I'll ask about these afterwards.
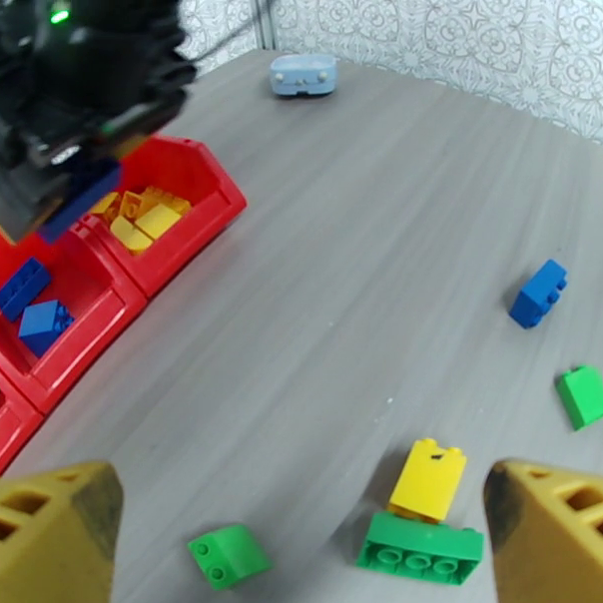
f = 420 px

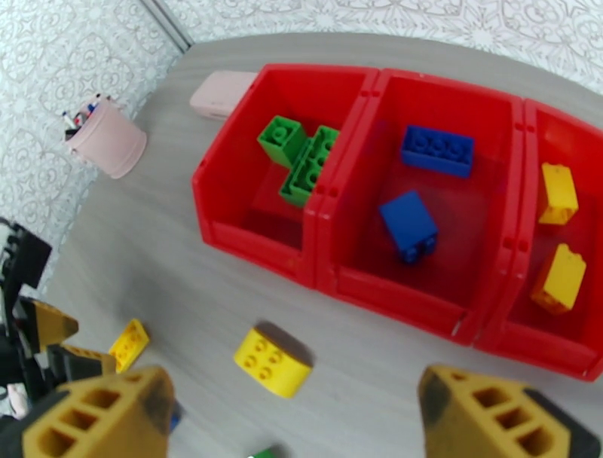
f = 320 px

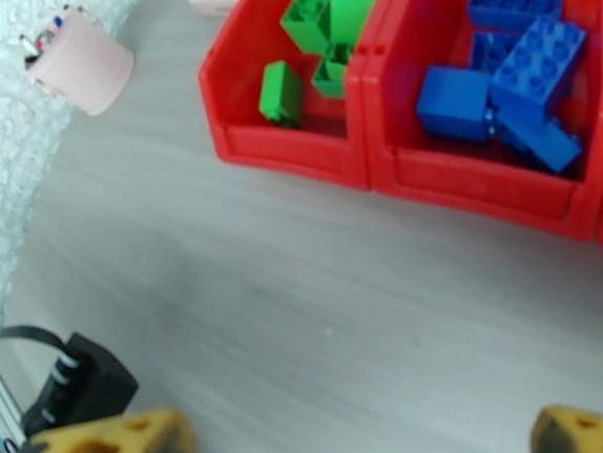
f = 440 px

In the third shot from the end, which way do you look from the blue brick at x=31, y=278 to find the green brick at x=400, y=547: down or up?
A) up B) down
B
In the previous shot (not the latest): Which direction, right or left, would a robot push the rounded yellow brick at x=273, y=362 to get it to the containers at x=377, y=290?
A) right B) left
A
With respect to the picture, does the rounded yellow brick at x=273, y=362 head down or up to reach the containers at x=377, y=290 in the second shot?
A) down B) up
B
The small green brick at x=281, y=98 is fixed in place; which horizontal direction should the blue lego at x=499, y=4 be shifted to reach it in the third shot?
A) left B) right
A
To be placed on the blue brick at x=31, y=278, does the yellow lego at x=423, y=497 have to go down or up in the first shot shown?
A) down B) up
B
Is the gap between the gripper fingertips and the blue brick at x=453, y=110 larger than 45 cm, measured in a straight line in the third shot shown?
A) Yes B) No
B
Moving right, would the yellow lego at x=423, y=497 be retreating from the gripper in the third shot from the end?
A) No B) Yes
B
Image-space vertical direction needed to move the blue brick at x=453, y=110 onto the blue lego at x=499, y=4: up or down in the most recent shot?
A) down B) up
B
